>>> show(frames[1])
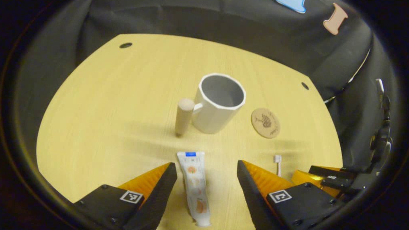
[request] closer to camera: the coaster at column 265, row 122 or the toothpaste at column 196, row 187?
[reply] The closer one is the toothpaste.
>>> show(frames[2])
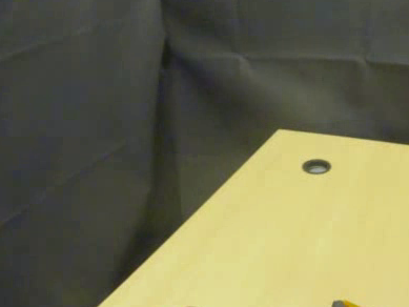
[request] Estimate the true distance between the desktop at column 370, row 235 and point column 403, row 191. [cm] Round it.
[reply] The distance is about 15cm.
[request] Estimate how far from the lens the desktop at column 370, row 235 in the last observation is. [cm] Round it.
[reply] The depth is 45cm.
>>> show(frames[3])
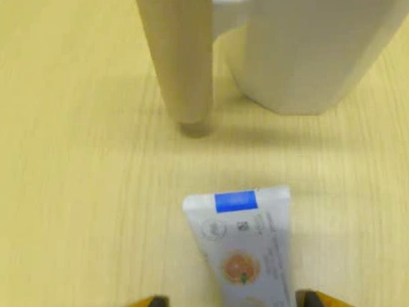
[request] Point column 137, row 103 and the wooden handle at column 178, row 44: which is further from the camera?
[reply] Point column 137, row 103, I'd say.
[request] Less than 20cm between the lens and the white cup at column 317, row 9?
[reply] yes
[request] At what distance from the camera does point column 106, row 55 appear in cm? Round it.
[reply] The depth is 22cm.
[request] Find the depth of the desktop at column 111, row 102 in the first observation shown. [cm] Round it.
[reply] Depth: 28cm.
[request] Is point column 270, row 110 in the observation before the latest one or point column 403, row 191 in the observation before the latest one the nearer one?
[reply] Point column 403, row 191 in the observation before the latest one is in front.
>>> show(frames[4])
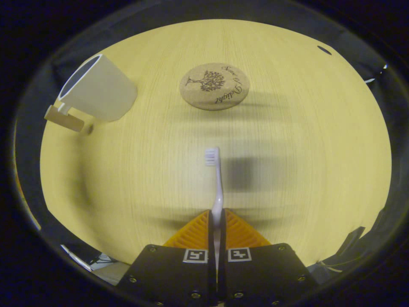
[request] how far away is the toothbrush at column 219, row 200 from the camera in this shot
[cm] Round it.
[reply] Looks like 14cm.
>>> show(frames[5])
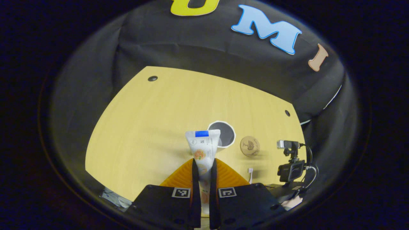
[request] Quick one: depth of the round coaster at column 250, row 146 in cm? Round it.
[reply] I'd estimate 39cm.
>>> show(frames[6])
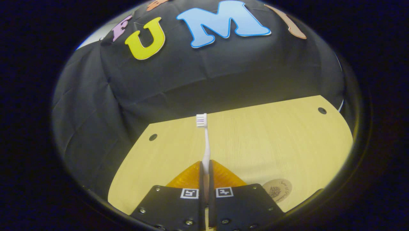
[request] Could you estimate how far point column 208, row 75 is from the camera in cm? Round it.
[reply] Somewhere near 44cm.
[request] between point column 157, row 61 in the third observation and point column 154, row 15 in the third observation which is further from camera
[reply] Point column 157, row 61 in the third observation lies farther out.
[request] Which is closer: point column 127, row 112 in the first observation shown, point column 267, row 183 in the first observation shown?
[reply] Point column 267, row 183 in the first observation shown, I think.
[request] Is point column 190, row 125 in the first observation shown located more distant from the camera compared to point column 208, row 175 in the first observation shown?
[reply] yes
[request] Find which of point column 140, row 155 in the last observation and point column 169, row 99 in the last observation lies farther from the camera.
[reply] The farther one is point column 169, row 99 in the last observation.
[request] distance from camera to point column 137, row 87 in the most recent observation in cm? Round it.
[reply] Point column 137, row 87 in the most recent observation sits about 54cm away.
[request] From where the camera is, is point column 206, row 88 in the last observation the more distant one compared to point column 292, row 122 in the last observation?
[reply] yes
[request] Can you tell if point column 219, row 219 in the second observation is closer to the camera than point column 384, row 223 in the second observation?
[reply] no
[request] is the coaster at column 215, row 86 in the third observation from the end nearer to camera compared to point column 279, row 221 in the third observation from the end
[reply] no
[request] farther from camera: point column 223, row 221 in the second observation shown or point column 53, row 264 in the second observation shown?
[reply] Point column 53, row 264 in the second observation shown sits farther back.
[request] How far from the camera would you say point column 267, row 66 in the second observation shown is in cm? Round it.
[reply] Approximately 89cm.
